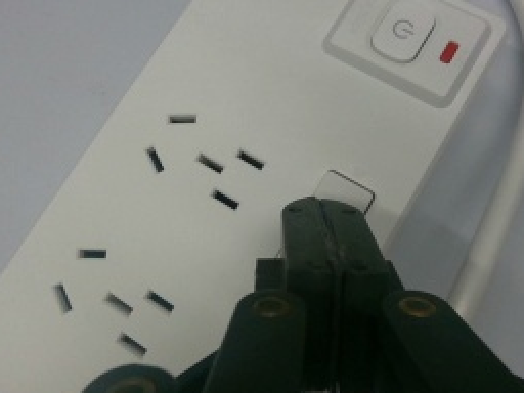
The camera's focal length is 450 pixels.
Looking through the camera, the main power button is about 12 centimeters away.
